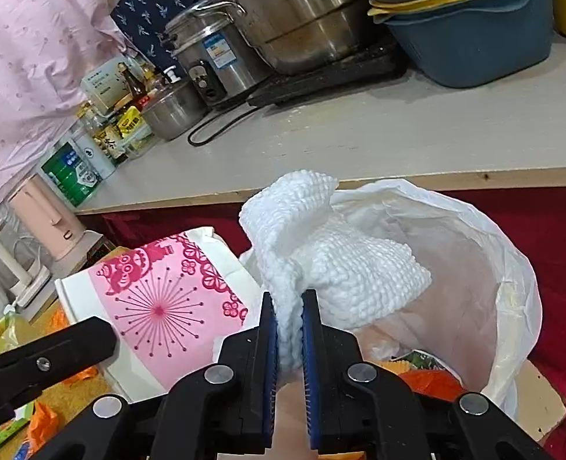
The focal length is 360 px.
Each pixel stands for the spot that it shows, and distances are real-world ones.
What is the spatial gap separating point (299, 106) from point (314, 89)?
0.143ft

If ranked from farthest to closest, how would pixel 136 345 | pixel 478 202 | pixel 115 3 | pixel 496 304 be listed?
pixel 115 3
pixel 478 202
pixel 496 304
pixel 136 345

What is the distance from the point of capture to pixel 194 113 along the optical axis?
34.82 inches

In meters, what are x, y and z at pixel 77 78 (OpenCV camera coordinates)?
(-0.775, -0.559, 1.110)

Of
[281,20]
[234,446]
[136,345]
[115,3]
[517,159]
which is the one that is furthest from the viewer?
[115,3]

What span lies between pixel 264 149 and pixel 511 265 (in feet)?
1.208

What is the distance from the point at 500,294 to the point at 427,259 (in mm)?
121

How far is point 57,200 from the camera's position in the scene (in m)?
0.909

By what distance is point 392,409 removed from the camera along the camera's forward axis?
0.066 metres

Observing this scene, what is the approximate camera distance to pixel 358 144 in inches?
14.20

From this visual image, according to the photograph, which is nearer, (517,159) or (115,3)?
(517,159)

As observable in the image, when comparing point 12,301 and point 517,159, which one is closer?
point 517,159

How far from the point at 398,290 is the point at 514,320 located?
8.9 centimetres

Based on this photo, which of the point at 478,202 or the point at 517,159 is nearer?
the point at 517,159

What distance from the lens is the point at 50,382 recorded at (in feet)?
0.347

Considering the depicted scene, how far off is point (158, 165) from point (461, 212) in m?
0.691

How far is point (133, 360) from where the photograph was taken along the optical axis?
0.139m

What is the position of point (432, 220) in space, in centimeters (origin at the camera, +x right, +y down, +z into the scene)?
(11.1, -0.6, 25.4)

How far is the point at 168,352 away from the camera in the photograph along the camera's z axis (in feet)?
0.475

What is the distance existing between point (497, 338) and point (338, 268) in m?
0.108

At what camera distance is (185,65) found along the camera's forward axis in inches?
29.95

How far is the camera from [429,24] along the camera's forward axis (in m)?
0.287

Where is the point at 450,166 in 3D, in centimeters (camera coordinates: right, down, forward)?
(13.0, -4.8, 25.5)
